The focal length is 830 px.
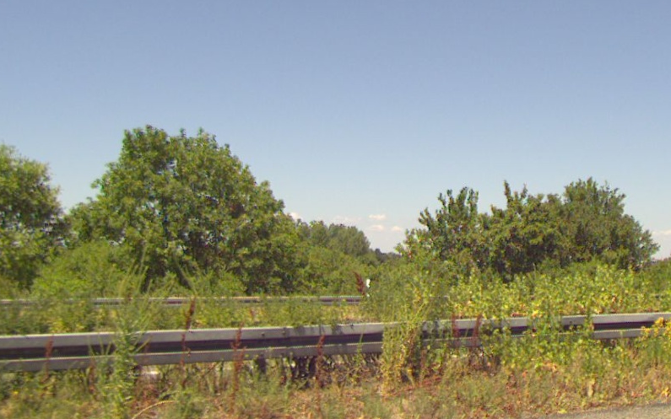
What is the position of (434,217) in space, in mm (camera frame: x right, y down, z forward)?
(4981, 396, 41308)

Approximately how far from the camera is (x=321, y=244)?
35912 millimetres

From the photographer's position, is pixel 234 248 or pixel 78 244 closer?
pixel 78 244

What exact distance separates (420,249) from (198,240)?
10252 mm

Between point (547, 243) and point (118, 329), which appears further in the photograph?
point (547, 243)

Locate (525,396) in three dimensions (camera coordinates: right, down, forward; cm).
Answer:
(187, 177, 798)

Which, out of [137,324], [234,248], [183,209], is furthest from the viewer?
[234,248]

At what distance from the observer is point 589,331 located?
33.3 feet

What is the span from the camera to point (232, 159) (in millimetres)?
36832

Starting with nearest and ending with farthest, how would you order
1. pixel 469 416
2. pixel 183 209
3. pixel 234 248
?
1. pixel 469 416
2. pixel 183 209
3. pixel 234 248

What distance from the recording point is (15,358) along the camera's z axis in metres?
7.11

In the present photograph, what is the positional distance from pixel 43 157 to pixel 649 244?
3120 cm

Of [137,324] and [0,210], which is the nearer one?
[137,324]

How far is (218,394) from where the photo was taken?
7.43m

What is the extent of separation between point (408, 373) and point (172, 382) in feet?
9.03

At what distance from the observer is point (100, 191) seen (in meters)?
35.2

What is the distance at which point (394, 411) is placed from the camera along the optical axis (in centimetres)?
748

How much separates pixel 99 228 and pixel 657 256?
34.5 metres

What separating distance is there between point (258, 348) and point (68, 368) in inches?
68.1

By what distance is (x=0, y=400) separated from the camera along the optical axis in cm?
628

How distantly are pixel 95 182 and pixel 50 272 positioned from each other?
534 centimetres

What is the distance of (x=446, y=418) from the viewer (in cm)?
718

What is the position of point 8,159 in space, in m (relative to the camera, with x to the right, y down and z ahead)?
(-12.81, -1.84, 33.98)
